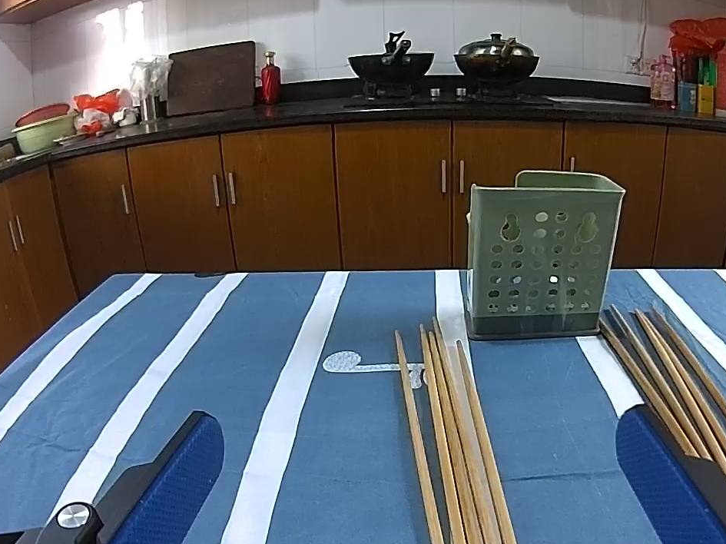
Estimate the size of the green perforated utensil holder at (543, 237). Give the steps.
True span ≈ 15.6 cm
Edge pixels: (542, 337), (548, 171)
Apparent span = √((548 − 542)² + (337 − 171)²) = 166 px
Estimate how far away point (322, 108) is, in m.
1.511
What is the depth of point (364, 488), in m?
0.272
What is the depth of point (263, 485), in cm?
27.0
